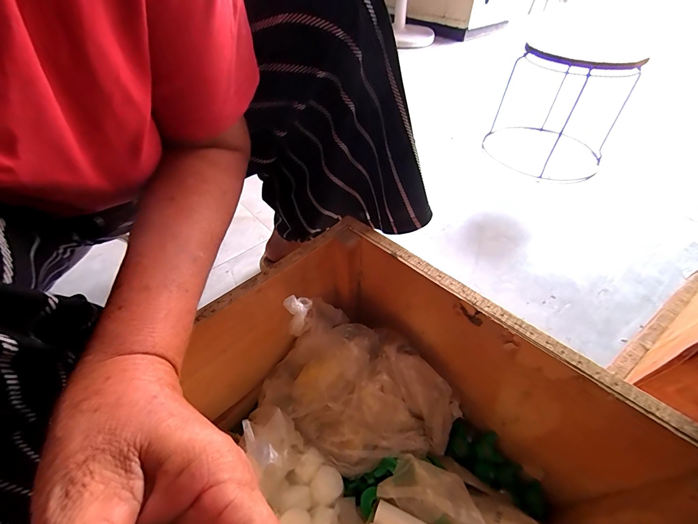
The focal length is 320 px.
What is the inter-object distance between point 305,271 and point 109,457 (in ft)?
0.841

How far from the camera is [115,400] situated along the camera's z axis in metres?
0.123

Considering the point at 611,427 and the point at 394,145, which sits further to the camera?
the point at 394,145

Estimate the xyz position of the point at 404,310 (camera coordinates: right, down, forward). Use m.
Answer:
(0.069, 0.060, 0.394)

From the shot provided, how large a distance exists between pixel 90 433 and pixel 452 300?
0.282m

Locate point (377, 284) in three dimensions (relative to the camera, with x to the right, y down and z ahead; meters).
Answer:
(0.036, 0.028, 0.406)

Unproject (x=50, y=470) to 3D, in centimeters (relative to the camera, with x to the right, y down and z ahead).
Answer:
(-9.8, 6.8, 10.4)

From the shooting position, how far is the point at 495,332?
0.297 meters

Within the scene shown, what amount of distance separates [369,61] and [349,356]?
312mm

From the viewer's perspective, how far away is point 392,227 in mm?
426

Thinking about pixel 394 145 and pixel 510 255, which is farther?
pixel 510 255

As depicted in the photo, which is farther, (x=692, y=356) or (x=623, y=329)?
(x=623, y=329)

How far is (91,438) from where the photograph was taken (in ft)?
0.364

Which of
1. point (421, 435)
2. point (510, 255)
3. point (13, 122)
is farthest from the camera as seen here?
point (510, 255)

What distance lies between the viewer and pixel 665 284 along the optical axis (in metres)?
0.656

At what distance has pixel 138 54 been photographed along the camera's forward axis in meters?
0.168

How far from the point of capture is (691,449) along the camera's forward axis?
22.1cm

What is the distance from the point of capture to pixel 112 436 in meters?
0.112

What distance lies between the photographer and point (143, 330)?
156 mm

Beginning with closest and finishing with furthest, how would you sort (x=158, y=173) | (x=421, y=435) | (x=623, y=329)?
(x=158, y=173) < (x=421, y=435) < (x=623, y=329)

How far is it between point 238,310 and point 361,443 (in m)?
0.202

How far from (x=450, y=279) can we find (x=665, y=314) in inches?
14.28

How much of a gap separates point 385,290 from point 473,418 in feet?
0.661
